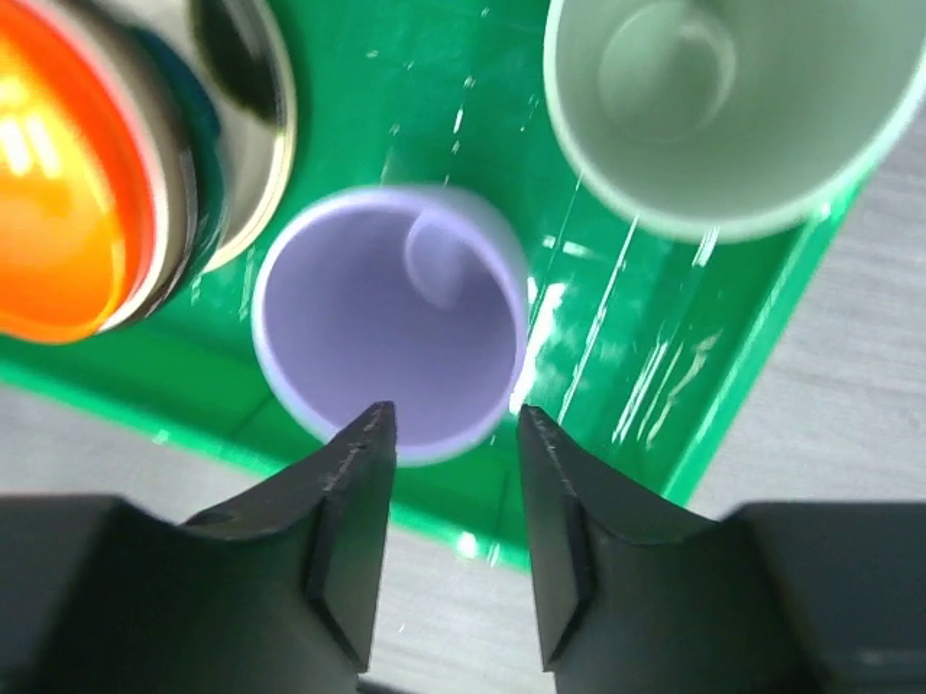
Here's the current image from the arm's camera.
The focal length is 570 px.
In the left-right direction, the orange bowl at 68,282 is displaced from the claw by 13 cm to the left.
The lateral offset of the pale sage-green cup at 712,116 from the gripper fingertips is 10 cm to the right.
